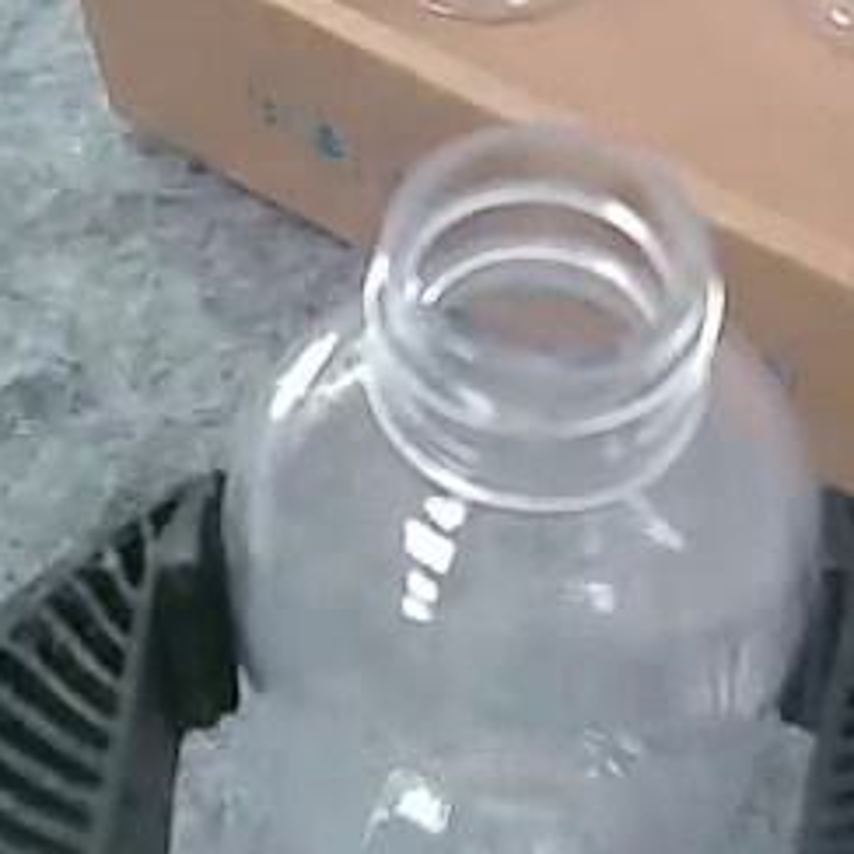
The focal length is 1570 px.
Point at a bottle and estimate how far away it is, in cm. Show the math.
Location: (523, 530)
Edge pixels: (232, 591), (813, 591)
Apparent size = 813 - 232 = 581 px
Real size ≈ 4.4 cm
Distance = focal length · real size / apparent size = 1570 · 4.4 / 581 = 11.9 cm
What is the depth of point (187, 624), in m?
0.115
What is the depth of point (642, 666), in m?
0.114
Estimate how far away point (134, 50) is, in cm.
24.6
